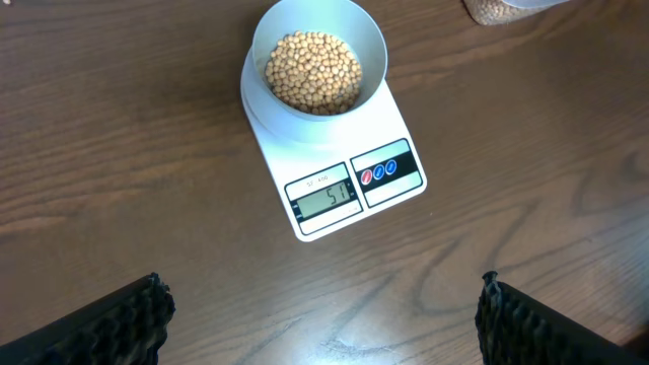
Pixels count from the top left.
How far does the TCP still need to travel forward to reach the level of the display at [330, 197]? I'd say 0.226 m.
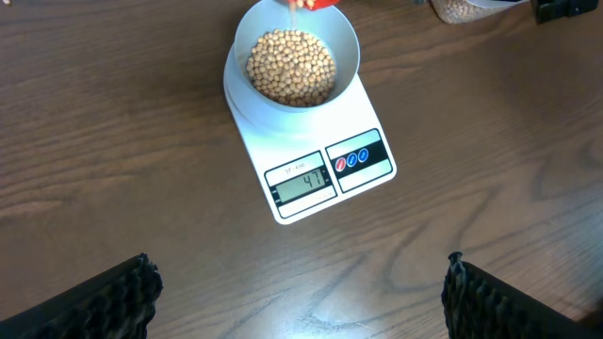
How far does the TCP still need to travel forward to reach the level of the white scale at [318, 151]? I'd say 0.244 m.
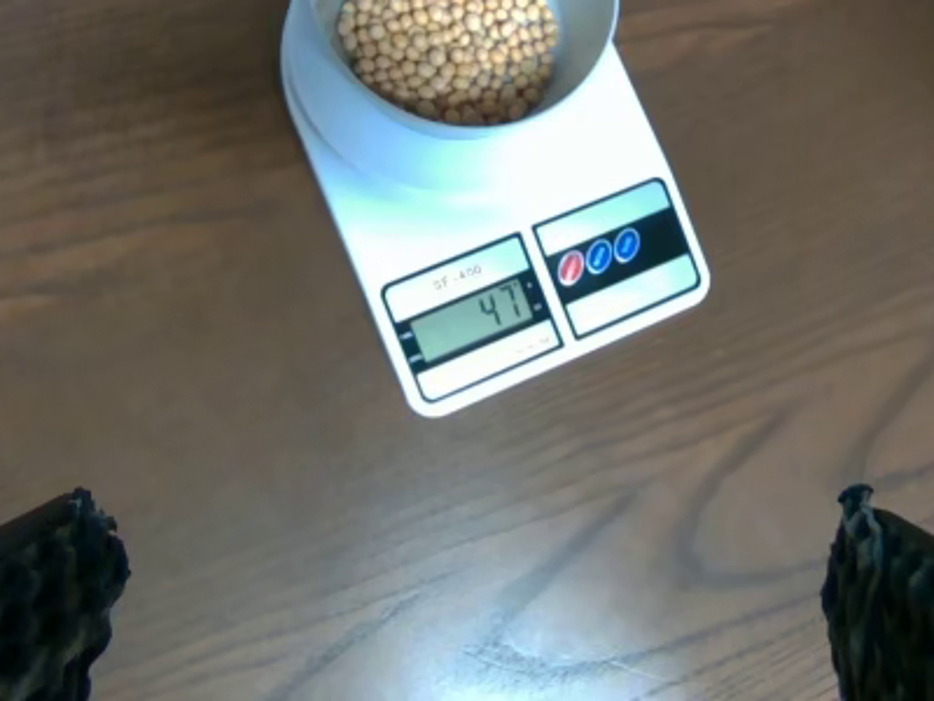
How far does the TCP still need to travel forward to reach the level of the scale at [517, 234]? I'd say 0.244 m.
